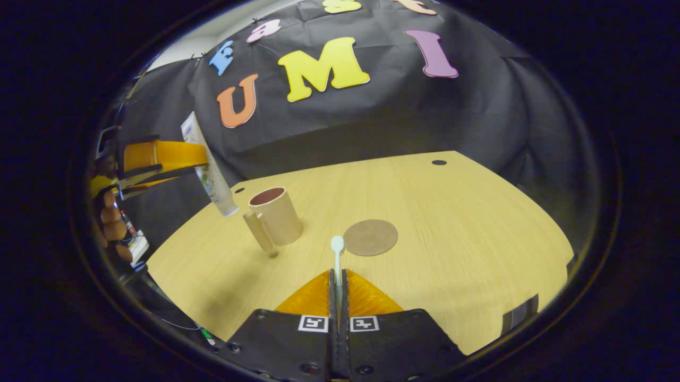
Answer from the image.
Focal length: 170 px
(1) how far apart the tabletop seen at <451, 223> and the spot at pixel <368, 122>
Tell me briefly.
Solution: 51.7 cm or so.
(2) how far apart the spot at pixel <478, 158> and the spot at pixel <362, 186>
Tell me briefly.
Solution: 56.4 cm or so.
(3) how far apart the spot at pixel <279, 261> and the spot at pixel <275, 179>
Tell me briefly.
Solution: 56.0 cm or so.
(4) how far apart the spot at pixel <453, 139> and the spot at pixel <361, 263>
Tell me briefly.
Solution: 64.7 cm or so.
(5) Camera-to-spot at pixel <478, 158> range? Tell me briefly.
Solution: Depth: 54.2 cm.
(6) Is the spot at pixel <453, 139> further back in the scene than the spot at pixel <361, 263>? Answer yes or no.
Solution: Yes.
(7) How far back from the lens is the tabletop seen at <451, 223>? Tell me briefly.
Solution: The depth is 24.6 cm.
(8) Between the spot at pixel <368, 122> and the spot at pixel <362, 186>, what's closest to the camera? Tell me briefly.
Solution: It's the spot at pixel <362, 186>.
